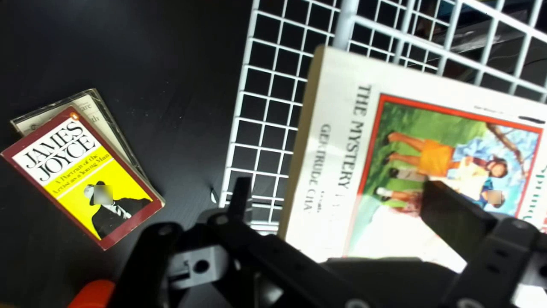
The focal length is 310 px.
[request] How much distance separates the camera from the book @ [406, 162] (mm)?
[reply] Roughly 148 millimetres.
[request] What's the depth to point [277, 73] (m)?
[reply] Depth: 0.517 metres.
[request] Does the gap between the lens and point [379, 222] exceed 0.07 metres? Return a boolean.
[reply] true
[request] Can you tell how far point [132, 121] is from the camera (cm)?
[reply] 46.4 centimetres, roughly.
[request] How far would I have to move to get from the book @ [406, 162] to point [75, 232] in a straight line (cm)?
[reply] It comes to 49.1 centimetres.
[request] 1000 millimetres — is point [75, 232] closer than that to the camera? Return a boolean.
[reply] true
